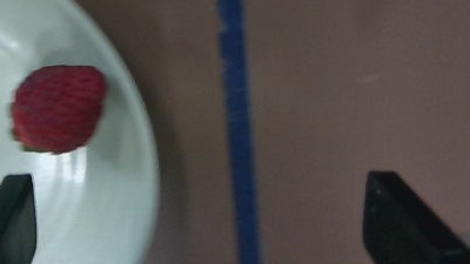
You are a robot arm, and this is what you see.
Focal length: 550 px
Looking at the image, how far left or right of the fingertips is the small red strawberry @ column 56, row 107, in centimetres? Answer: left: 4.6
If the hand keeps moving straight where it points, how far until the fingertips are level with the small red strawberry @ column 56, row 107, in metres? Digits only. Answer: 0.025
